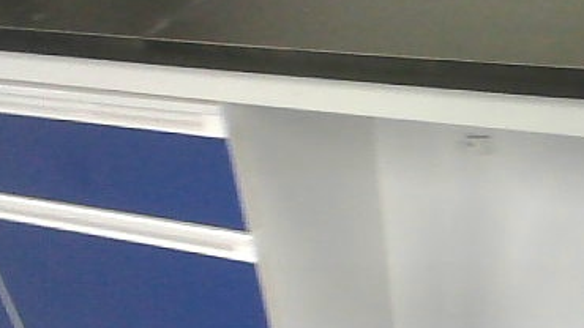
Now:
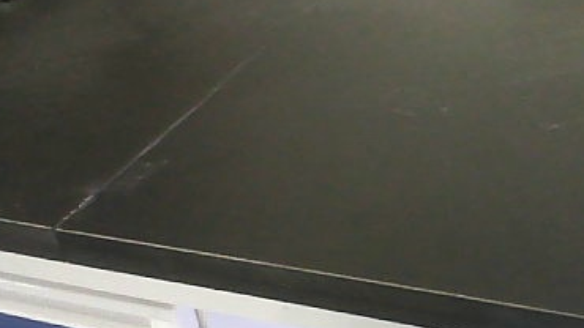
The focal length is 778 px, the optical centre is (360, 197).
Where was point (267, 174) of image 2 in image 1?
[283, 8]
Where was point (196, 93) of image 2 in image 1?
out of view
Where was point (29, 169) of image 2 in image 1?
[118, 13]
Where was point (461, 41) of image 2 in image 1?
out of view
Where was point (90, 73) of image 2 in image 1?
out of view
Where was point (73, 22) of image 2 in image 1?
out of view
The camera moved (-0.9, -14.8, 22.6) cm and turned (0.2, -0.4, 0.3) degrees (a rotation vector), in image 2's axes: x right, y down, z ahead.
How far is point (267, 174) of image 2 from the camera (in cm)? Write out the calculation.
Match in image 1: (283, 8)
Lens distortion: small
Without the rotation = (283, 8) rotated by (-0.2, 0.4, -0.3) degrees = (288, 11)
Parallax in y = 11 − 174 = -163 px
Pixels from centre = 11 − 197 = -186 px
Depth = (focal length × move down − pixels from centre × move ahead) ÷ parallax = (778 × (-14.8) − (-186) × 22.6) ÷ (-163) = (-11514.4 − (-4203.6)) ÷ (-163) = -7310.8 ÷ (-163) = 44.9 cm
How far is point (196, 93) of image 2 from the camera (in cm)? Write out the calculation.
Match in image 1: out of view, so can't triangulate
Estimated depth ≈ 56.2 cm
